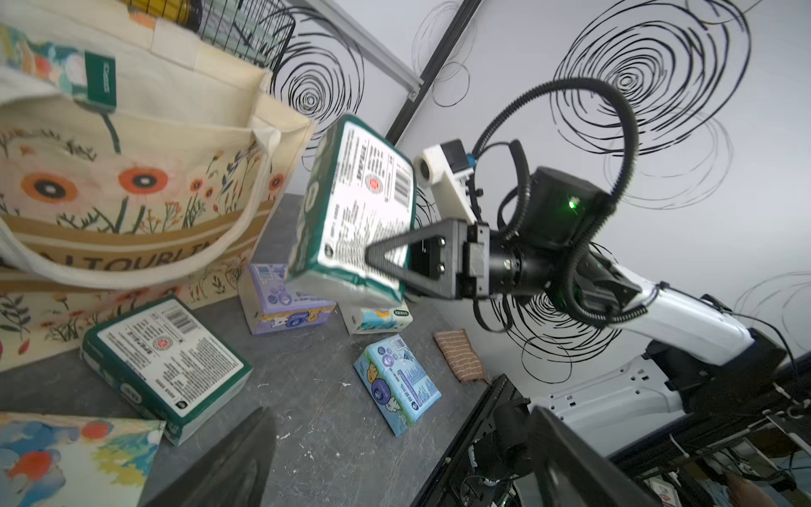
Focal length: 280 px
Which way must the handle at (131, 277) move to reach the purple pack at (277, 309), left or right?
right

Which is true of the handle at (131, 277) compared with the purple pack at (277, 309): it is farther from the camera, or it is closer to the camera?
closer

